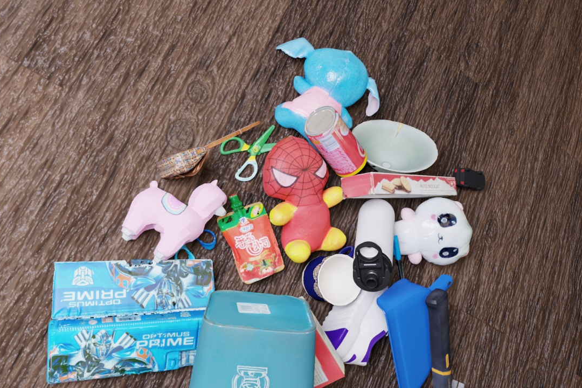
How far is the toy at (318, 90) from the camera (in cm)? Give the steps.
Endpoints: (275, 107), (379, 107)
Real span ≈ 19.4 cm
Span in the image = 379 - 275 = 104 px
Focal length ≈ 490 px
Depth = focal length * real span / span in the image = 490 * 19.4 / 104 = 91.4 cm
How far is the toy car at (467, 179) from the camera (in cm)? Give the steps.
Endpoints: (454, 175), (485, 181)
Real span ≈ 6.9 cm
Span in the image = sqrt((485 - 454)^2 + (181 - 175)^2) = 32 px
Depth = focal length * real span / span in the image = 490 * 6.9 / 32 = 105.7 cm
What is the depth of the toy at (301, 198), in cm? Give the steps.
Endpoints: (287, 136), (328, 251)
Real span ≈ 21.4 cm
Span in the image = sqrt((328 - 287)^2 + (251 - 136)^2) = 122 px
Depth = focal length * real span / span in the image = 490 * 21.4 / 122 = 86.0 cm
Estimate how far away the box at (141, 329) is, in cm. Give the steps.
Endpoints: (49, 322), (201, 320)
Real span ≈ 23.0 cm
Span in the image = sqrt((201 - 49)^2 + (322 - 320)^2) = 152 px
Depth = focal length * real span / span in the image = 490 * 23.0 / 152 = 74.1 cm
